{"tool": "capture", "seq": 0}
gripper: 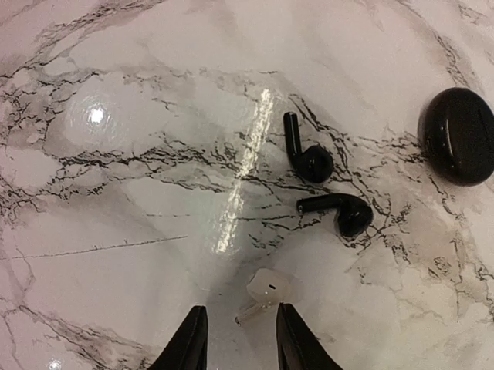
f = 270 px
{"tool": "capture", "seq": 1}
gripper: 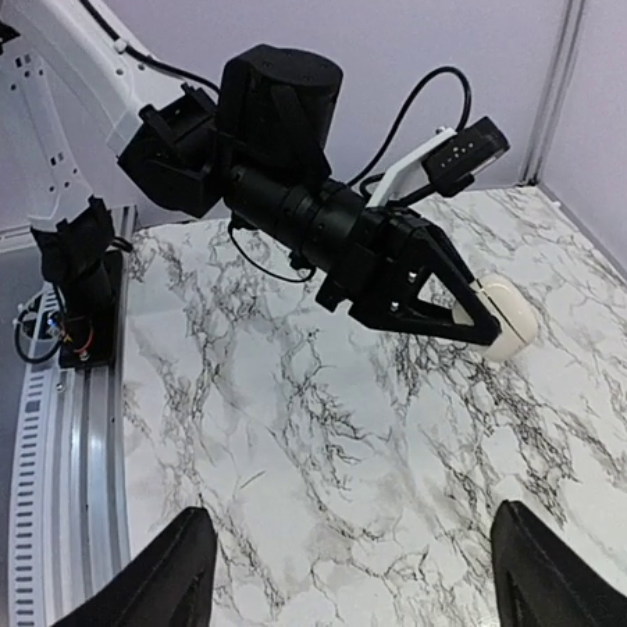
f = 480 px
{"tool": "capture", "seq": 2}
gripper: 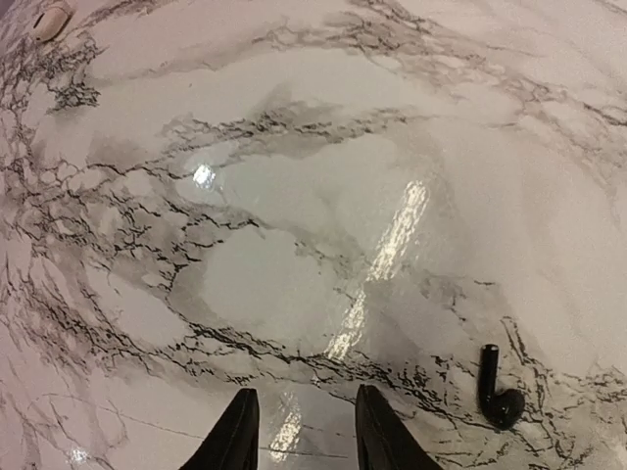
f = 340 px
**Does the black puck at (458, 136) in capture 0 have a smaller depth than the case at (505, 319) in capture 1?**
Yes.

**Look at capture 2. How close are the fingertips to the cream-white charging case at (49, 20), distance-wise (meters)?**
Roughly 0.384 m.

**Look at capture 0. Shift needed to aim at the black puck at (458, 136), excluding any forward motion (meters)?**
0.100 m right, then 0.066 m up.

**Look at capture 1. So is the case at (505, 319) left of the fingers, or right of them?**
Right.

